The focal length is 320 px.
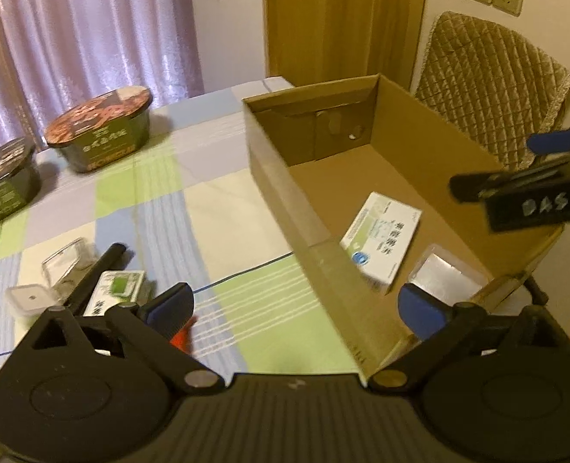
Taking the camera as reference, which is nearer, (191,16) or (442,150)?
(442,150)

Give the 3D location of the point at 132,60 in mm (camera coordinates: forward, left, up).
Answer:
(1171, 686, 740)

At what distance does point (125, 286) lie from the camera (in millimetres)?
313

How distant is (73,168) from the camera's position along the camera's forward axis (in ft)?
1.575

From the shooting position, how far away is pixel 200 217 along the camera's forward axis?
0.422 metres

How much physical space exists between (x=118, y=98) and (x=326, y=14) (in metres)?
0.495

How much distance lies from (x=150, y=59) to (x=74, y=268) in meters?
1.247

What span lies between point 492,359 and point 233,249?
1.136 feet

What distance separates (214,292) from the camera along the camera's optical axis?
0.351 meters

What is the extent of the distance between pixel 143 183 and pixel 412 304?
453 mm

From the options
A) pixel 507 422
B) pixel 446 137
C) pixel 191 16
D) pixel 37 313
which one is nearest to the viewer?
pixel 507 422

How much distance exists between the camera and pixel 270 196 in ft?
1.279

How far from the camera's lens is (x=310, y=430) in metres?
0.049

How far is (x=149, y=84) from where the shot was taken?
129.0 cm

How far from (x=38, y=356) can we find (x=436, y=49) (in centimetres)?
93.3

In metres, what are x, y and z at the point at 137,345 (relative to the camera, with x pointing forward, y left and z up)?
(0.073, 0.037, -0.029)

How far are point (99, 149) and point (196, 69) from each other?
1082 millimetres

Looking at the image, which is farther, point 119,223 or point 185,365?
point 119,223

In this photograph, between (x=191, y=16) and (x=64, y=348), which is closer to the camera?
(x=64, y=348)

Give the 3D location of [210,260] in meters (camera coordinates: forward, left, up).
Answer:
(0.378, 0.089, -0.035)

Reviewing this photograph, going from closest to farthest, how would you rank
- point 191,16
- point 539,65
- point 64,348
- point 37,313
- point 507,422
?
1. point 507,422
2. point 64,348
3. point 37,313
4. point 539,65
5. point 191,16

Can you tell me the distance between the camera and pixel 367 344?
23.8 cm

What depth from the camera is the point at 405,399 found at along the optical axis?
5.6 centimetres
